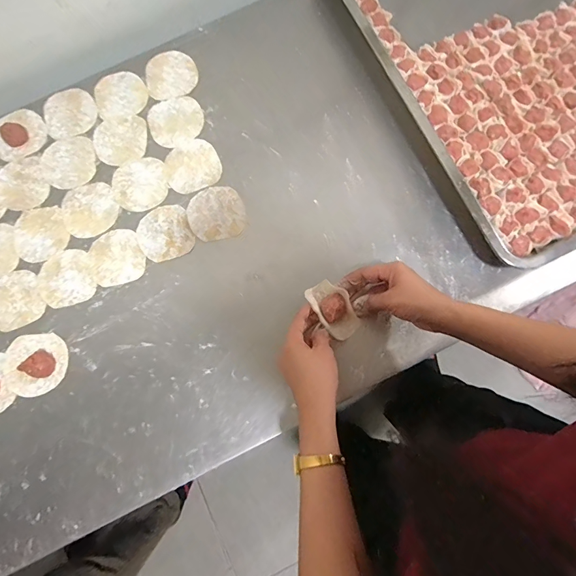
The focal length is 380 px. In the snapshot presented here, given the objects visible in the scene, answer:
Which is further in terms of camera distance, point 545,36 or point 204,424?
point 545,36

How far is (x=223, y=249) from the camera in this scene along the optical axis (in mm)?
526

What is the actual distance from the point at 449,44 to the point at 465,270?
0.322 m

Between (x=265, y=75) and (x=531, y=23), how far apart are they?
389 mm

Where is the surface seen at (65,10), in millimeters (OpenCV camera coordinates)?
(-313, -391, 530)

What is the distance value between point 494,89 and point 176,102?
45.9 centimetres

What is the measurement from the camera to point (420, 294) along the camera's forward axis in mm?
416

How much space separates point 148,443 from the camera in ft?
1.575

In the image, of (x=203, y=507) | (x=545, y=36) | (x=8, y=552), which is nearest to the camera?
(x=8, y=552)

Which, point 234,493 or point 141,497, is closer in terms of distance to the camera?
point 141,497

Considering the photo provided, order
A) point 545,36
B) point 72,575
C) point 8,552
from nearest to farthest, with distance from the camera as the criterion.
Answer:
1. point 8,552
2. point 545,36
3. point 72,575

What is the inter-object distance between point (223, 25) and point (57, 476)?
0.700 metres

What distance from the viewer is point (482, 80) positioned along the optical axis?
524 millimetres

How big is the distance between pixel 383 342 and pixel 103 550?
864 mm

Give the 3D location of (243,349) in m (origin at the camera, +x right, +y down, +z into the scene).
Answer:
(-0.059, 0.081, 0.497)

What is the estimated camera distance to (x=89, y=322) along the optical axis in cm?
51.0

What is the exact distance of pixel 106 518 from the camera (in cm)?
46.0

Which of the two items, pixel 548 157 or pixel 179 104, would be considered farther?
pixel 179 104

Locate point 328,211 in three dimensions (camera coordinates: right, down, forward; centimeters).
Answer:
(5.7, -10.8, 53.0)

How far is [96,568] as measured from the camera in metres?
0.843

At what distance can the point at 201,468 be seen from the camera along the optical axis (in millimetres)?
465

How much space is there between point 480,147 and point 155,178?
45.5 centimetres

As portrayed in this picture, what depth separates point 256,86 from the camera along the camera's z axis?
0.579 metres
